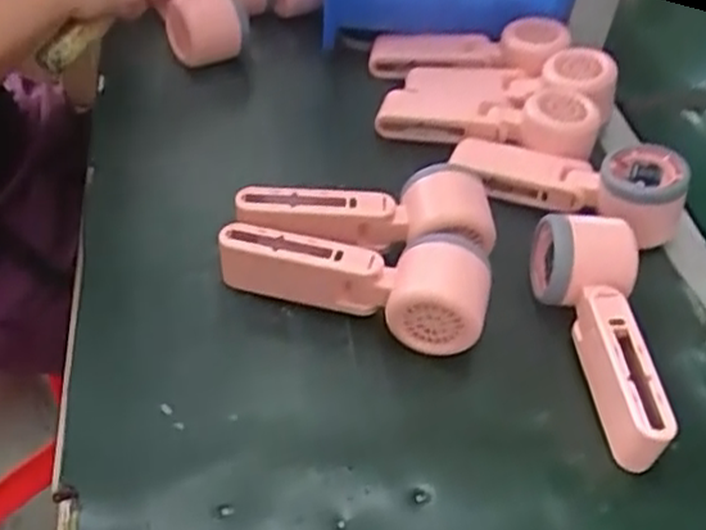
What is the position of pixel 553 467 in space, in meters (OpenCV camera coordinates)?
(0.114, 0.116, 0.467)

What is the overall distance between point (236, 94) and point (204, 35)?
0.075m

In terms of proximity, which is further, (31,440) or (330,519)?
(31,440)

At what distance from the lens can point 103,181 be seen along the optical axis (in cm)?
71.4

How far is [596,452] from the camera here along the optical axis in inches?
18.59

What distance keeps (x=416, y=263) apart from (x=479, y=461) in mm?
119

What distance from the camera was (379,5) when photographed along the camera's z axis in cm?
68.3

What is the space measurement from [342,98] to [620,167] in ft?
0.899

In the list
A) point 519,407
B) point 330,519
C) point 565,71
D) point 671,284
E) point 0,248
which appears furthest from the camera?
point 0,248

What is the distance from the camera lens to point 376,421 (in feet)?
1.551

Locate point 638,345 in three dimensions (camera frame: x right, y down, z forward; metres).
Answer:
(0.162, 0.046, 0.466)

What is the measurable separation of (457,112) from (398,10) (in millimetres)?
102

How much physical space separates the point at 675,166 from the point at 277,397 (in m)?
0.316

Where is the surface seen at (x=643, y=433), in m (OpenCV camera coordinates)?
(0.156, 0.090, 0.440)

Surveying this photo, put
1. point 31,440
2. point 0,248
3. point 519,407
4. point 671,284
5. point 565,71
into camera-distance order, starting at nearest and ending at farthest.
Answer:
point 519,407 < point 671,284 < point 565,71 < point 0,248 < point 31,440

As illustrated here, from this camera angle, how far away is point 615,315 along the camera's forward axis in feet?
1.578

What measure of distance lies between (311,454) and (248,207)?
0.171m

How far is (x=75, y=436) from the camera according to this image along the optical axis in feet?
1.484

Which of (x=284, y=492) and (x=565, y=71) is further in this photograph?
(x=565, y=71)

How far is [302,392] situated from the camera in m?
0.483

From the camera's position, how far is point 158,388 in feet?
1.579

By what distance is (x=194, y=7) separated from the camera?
67.6cm

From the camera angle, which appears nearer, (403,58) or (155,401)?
(155,401)
